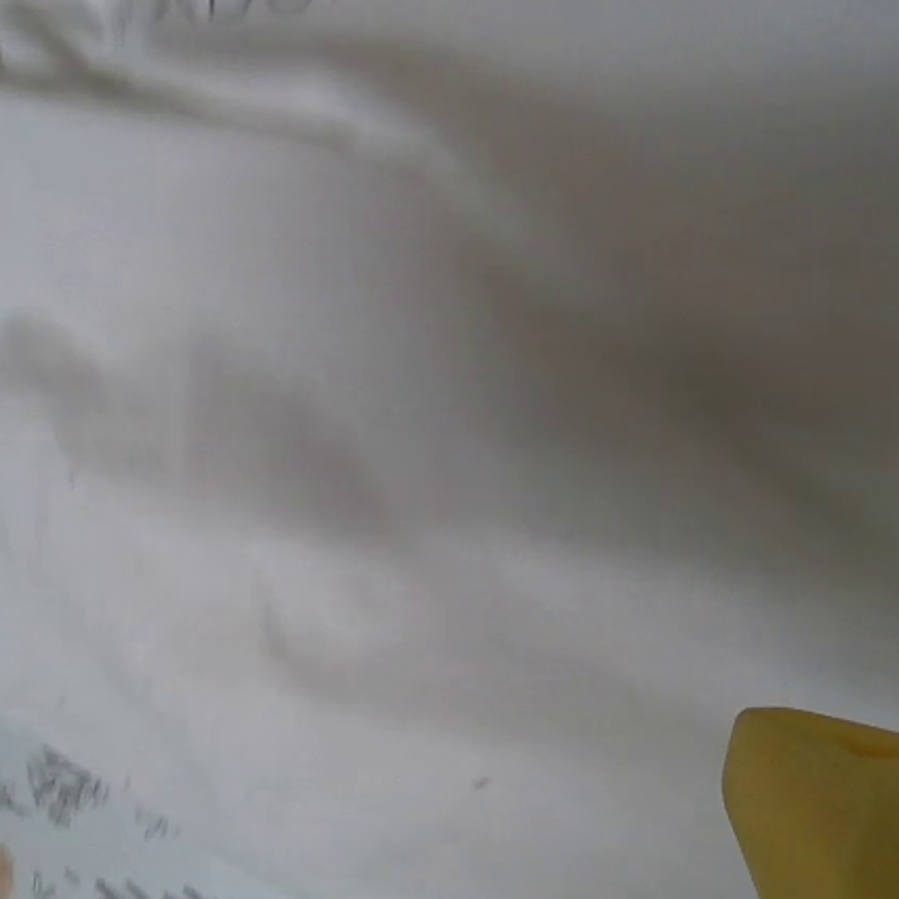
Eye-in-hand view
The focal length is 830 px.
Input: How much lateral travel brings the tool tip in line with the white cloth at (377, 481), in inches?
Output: Should be 0.4 inches to the right.
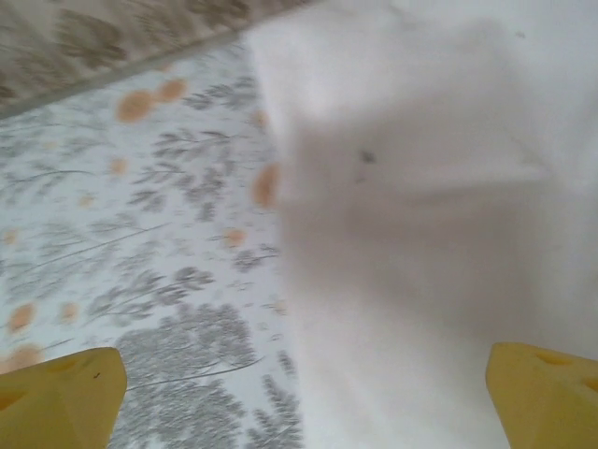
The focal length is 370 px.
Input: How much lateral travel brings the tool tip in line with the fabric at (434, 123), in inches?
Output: Should be 2.7 inches to the right.
